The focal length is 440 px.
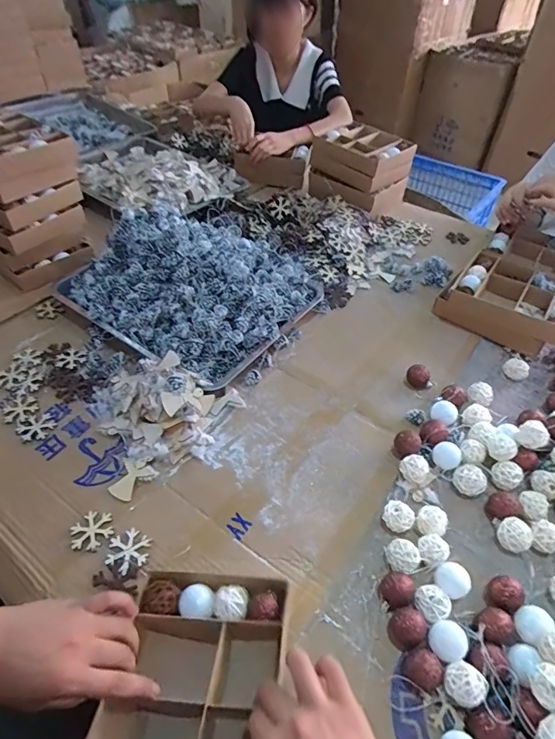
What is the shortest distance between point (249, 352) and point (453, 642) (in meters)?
0.49

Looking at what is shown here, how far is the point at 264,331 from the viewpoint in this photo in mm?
755

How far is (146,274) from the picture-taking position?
2.599ft

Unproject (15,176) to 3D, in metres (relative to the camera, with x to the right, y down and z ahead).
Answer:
(-0.452, -0.334, 0.757)

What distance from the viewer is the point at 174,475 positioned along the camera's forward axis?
621 millimetres

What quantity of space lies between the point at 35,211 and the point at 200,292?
0.37m

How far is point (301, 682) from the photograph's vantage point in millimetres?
359

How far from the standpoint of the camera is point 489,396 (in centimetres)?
69.9

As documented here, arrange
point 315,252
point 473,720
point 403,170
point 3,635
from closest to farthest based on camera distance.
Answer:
point 3,635 < point 473,720 < point 315,252 < point 403,170

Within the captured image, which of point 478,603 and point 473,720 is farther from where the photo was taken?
point 478,603

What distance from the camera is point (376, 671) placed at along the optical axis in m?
0.47

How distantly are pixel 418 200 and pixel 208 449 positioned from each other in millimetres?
1120

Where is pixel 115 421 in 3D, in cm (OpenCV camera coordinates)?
(-24.6, 8.0, 66.8)

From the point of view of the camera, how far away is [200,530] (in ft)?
1.85

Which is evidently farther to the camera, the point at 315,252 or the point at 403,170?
the point at 403,170

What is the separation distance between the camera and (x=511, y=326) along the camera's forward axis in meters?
0.77

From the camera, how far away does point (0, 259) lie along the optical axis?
880 millimetres

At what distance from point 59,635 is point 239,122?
114.7cm

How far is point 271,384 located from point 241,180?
2.198 ft

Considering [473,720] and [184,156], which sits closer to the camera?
[473,720]

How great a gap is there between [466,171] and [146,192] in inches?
65.14

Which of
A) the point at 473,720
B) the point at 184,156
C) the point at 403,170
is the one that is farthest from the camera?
the point at 184,156

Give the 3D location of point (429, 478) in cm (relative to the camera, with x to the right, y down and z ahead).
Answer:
(21.7, 15.5, 62.4)
